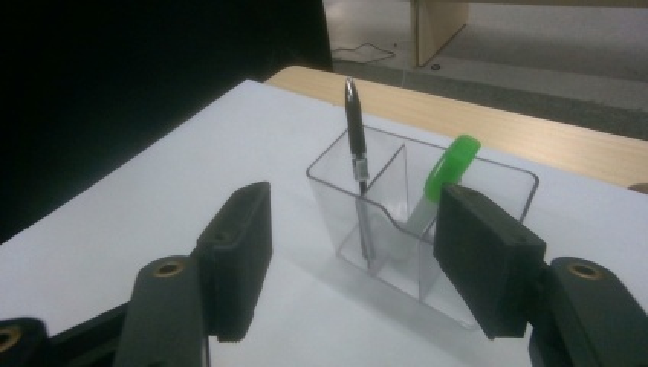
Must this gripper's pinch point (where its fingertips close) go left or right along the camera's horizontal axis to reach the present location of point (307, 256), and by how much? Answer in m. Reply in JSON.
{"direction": "left", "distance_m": 0.022}

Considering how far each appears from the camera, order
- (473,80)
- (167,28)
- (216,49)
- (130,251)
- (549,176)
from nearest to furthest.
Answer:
(549,176)
(130,251)
(167,28)
(216,49)
(473,80)

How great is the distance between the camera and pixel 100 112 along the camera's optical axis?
0.835 m

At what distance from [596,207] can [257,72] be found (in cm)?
119.8

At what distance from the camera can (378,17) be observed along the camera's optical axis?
7.657 feet

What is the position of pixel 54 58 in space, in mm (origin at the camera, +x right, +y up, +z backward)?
(-597, 280, -732)

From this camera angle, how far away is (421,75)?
170.5 centimetres

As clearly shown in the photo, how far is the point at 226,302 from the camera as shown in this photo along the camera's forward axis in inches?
2.80

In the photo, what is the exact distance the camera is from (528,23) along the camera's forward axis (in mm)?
1875

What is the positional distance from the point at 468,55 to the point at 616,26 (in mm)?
733

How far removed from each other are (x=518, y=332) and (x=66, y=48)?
3.213ft

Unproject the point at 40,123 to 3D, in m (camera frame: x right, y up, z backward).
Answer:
(-0.638, 0.140, -0.743)

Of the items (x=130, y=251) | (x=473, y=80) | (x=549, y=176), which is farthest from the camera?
(x=473, y=80)

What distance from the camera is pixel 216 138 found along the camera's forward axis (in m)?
0.462

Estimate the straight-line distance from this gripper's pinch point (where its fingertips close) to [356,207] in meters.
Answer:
0.098

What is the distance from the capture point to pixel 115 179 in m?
0.443

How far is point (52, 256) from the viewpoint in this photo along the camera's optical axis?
1.195ft

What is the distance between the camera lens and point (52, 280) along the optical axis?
340 millimetres

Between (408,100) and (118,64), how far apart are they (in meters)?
0.768

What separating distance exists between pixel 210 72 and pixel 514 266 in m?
1.167

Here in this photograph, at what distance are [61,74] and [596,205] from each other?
0.990 meters

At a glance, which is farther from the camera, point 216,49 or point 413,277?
point 216,49

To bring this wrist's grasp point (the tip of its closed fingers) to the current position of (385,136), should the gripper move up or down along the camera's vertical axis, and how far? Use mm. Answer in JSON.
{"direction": "up", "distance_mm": 42}

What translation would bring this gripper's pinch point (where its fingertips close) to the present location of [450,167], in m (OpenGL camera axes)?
(0.066, 0.019, -0.084)

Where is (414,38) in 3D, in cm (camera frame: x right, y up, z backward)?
(45.9, 72.7, -164.5)

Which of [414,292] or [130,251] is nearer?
[414,292]

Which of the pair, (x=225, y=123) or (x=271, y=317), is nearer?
(x=271, y=317)
